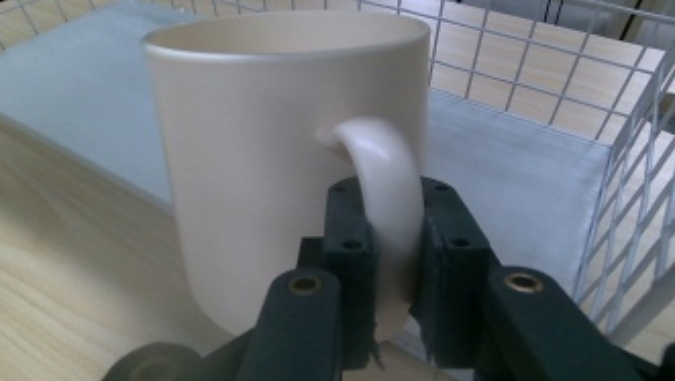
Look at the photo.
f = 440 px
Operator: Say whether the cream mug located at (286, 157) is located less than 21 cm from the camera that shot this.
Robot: Yes.
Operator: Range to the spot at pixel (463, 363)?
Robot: Approximately 8.1 cm.
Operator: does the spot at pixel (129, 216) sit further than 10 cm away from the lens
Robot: Yes.
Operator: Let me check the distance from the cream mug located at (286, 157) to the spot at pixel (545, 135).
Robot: Approximately 19.8 cm.
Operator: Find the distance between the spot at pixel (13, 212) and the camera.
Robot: Approximately 23.3 cm.
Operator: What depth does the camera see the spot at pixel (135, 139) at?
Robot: Approximately 25.2 cm.
